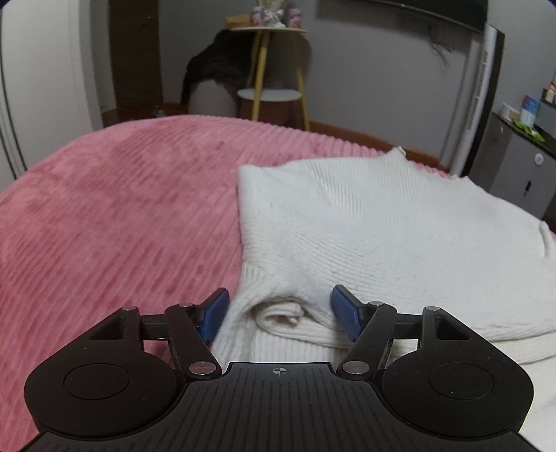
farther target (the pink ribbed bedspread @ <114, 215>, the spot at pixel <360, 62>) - the spot at pixel <360, 62>
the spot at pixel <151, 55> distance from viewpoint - 1.77 metres
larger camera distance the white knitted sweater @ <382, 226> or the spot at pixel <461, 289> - the white knitted sweater @ <382, 226>
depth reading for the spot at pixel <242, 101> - 1.56 metres
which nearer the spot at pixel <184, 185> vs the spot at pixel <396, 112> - the spot at pixel <184, 185>
